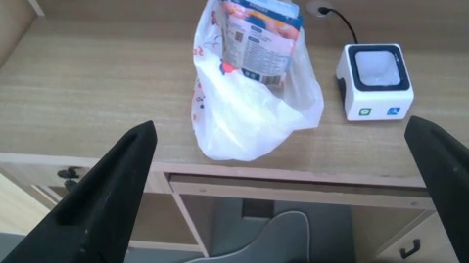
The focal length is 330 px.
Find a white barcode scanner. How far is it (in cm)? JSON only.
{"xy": [372, 73], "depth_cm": 47.0}
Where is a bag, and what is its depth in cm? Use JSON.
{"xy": [246, 114], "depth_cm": 37.5}
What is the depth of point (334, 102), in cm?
51.4
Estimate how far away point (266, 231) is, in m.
1.085
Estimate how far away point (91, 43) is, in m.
0.591
